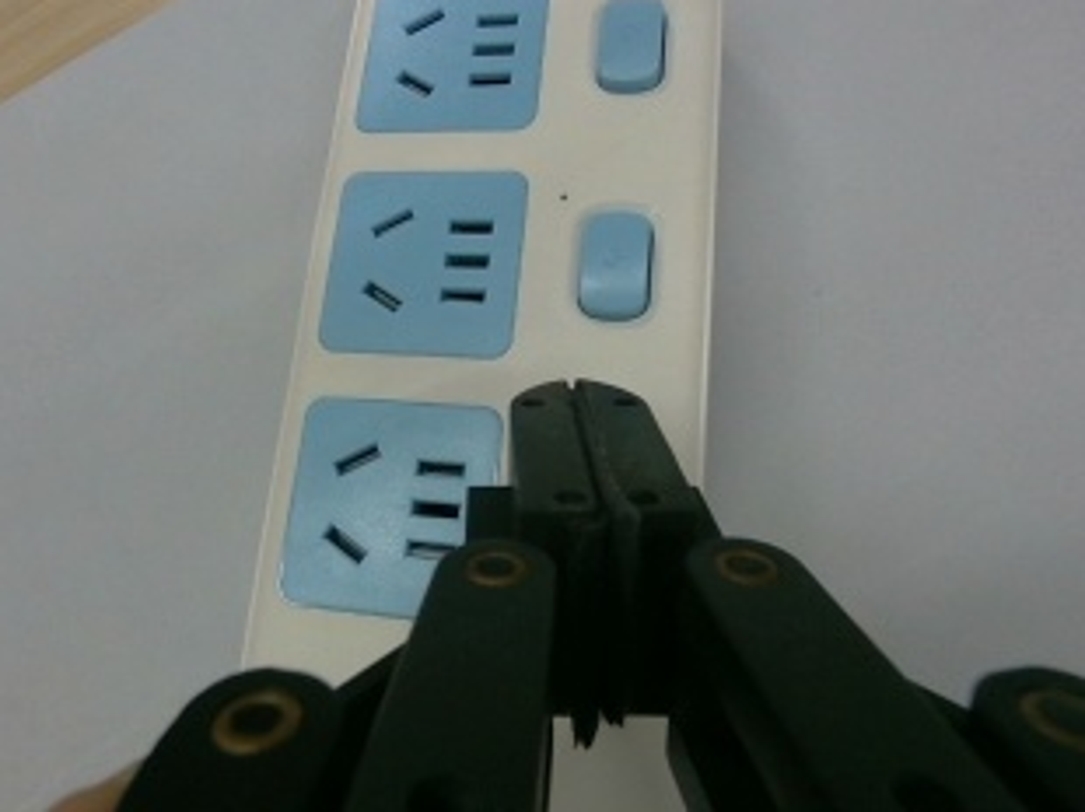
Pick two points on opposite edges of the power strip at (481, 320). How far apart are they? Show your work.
Actual size ≈ 6.8 cm
Edge pixels: (306, 294), (703, 354)
Apparent size = √((703 − 306)² + (354 − 294)²) = 402 px
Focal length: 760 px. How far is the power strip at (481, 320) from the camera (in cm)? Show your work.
Distance = focal length × actual size ÷ apparent size = 760 × 6.8 ÷ 402 = 12.9 cm
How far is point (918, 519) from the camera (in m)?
0.133
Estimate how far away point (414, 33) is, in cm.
14.3
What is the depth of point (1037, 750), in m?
0.053
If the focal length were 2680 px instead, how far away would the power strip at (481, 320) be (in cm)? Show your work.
Distance = focal length × actual size ÷ apparent size = 2680 × 6.8 ÷ 402 = 45.3 cm
